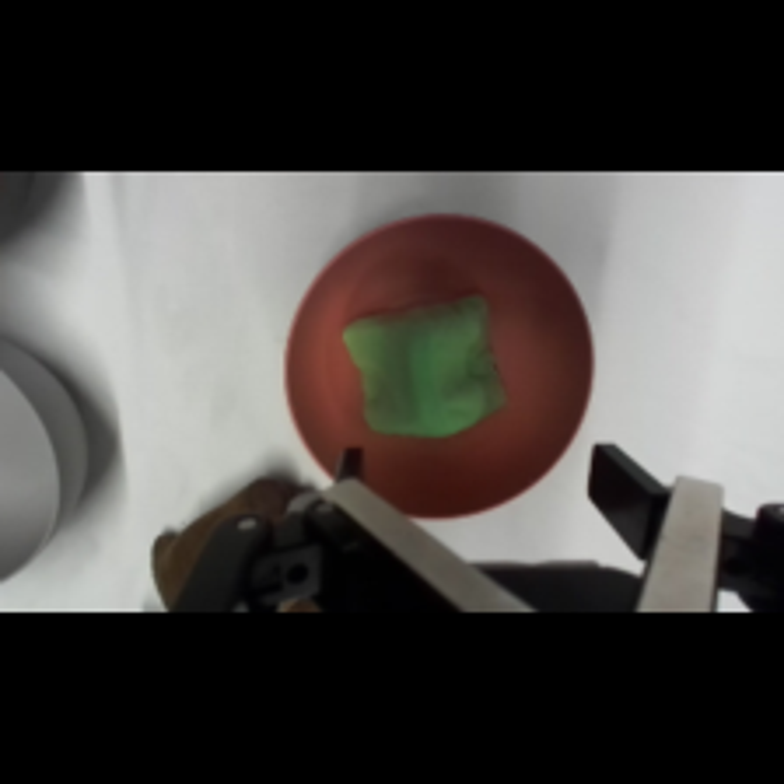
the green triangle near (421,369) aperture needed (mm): 81
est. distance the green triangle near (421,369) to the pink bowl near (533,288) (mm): 79
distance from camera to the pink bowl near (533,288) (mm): 242
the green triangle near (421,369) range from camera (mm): 247
